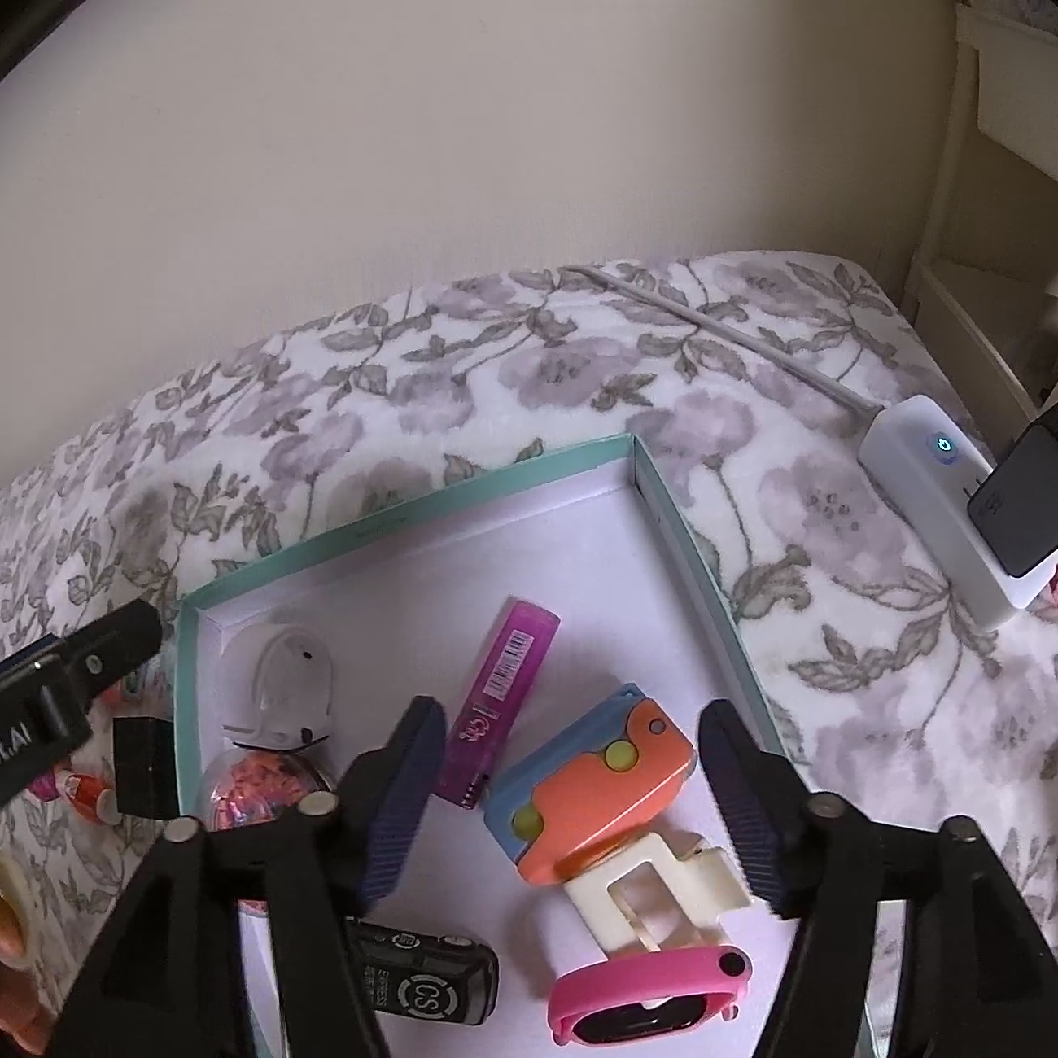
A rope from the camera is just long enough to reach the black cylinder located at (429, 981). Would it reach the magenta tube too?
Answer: No
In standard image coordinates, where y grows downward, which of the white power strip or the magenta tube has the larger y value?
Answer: The magenta tube
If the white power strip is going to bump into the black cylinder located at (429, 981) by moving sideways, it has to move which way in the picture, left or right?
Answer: Left
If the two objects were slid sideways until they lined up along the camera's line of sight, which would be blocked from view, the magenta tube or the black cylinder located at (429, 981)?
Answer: The magenta tube
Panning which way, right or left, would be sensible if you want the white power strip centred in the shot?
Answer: Right
